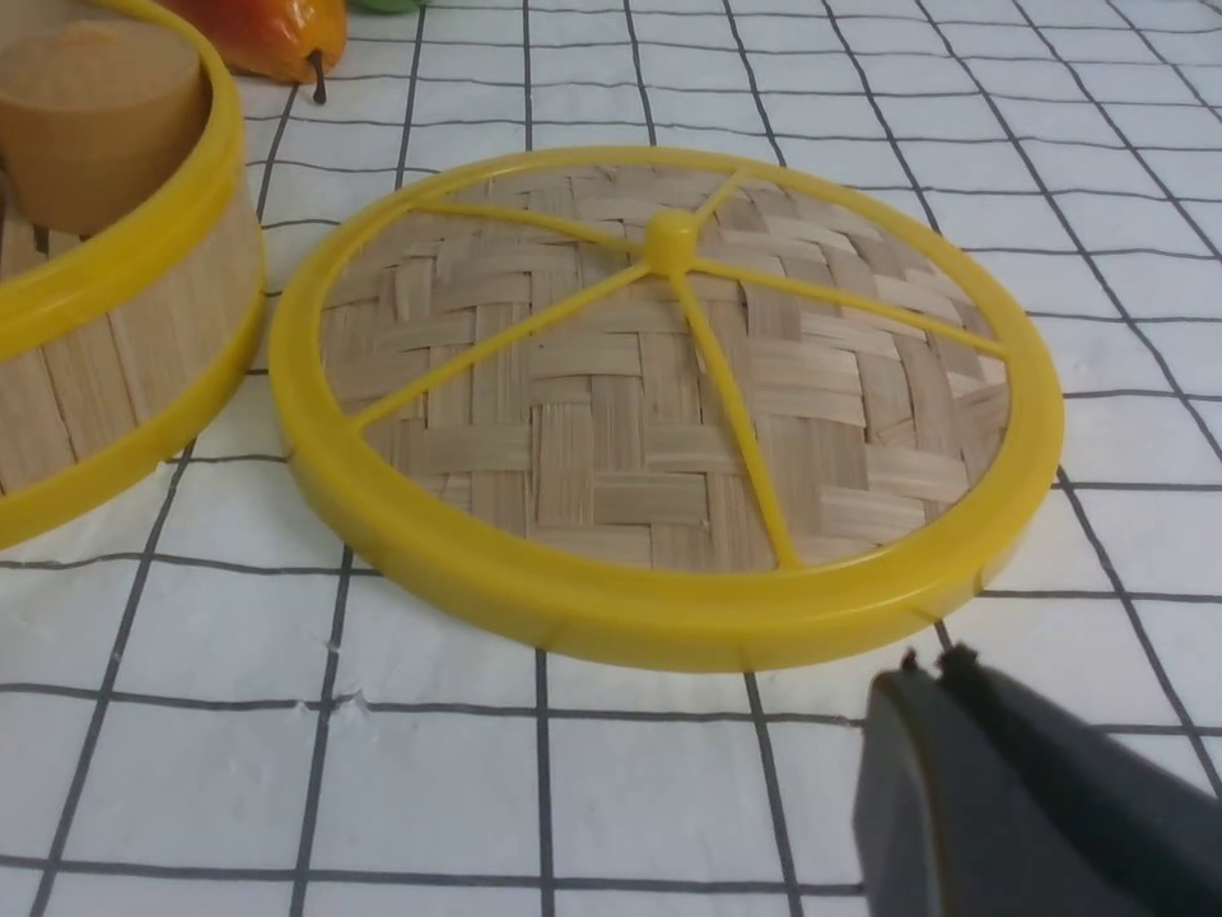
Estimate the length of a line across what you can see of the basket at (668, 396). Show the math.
Physical size ≈ 21.0 cm
Opposite edges: (272, 376), (1059, 441)
Size in pixels = √((1059 − 272)² + (441 − 376)²) = 790 px
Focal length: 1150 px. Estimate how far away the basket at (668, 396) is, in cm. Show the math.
Depth = focal length × physical size / size in pixels = 1150 × 21.0 / 790 = 30.6 cm
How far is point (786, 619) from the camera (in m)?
0.260
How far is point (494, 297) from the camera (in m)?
0.327
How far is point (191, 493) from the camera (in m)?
0.310
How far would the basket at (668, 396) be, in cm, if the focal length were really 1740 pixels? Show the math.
Depth = focal length × physical size / size in pixels = 1740 × 21.0 / 790 = 46.3 cm
